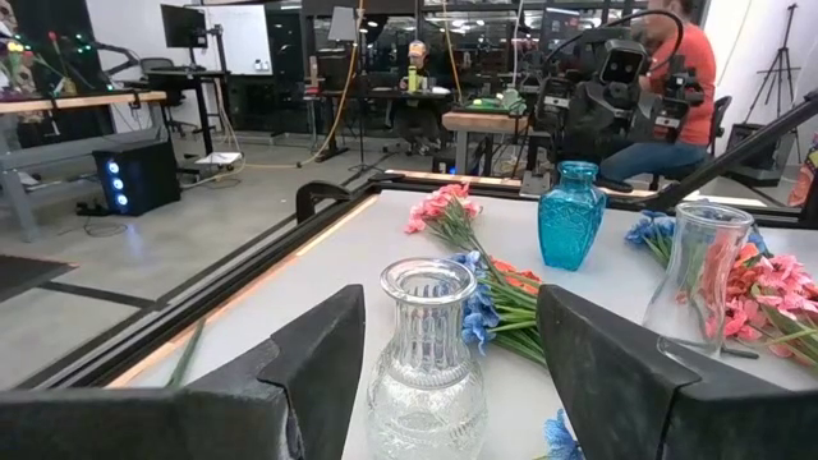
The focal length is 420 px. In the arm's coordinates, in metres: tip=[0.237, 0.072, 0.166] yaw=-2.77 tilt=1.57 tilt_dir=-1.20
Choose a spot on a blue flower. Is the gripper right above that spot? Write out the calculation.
Blue flower: pixel (476, 334)
Going straight down, the gripper lands: below the image
Gap right in the image ≈ 0.043 m
Gap up in the image ≈ 0.196 m
Image right, in the arm's axes = (cos(yaw), sin(yaw)) = (cos(-2.77), sin(-2.77)) = (-0.932, -0.363)
Image up, in the arm's axes = (-sin(yaw), cos(yaw)) = (0.363, -0.932)
Move = gap right × image right + gap up × image up = 0.043 × (-0.932, -0.363) + 0.196 × (0.363, -0.932) = (0.031, -0.198) m
New position = tip + move = (0.237, 0.072) + (0.031, -0.198) = (0.268, -0.126) m
Distance to move = √(0.031² + (-0.198)²) = 0.200 m
Lined up (within 0.02 m)? 0.200 ≥ 0.02, so no
